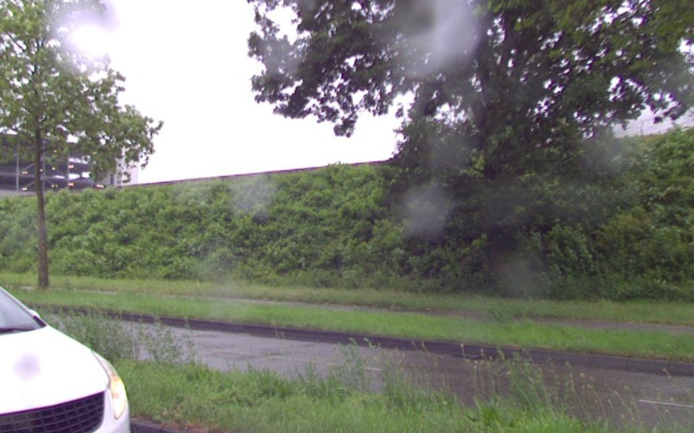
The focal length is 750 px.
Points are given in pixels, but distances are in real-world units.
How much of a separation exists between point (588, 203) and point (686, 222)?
11.7 ft

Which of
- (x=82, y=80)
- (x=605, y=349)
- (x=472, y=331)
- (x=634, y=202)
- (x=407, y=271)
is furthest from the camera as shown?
(x=407, y=271)

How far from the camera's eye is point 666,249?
24512 mm

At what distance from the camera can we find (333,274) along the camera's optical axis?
2992 cm

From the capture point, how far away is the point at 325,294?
25592mm

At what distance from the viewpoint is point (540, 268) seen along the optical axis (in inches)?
1036

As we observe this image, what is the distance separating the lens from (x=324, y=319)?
14.9 m

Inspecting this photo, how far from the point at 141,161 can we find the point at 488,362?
1656 centimetres

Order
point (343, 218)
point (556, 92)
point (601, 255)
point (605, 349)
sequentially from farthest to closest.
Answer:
point (343, 218), point (601, 255), point (556, 92), point (605, 349)

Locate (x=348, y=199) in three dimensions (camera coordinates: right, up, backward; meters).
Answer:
(0.01, 0.75, -34.57)

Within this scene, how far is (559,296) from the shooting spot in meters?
23.8

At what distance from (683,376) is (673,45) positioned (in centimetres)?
935

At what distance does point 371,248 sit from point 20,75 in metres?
15.4

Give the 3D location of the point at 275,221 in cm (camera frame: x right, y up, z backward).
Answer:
(-345, -23, -3585)

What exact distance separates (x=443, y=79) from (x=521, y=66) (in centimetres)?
552

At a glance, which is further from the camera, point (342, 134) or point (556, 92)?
point (342, 134)

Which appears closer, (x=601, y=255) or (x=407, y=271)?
(x=601, y=255)

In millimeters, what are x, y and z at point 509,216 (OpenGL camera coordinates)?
(4681, -17, -23221)

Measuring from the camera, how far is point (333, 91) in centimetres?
2594

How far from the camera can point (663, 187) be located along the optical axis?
27654mm

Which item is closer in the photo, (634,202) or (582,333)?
(582,333)

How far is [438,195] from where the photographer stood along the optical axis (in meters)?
24.0

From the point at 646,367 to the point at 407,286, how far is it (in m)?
15.9
